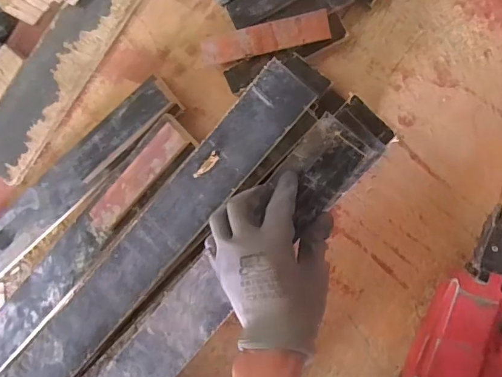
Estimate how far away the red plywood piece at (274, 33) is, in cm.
54.3
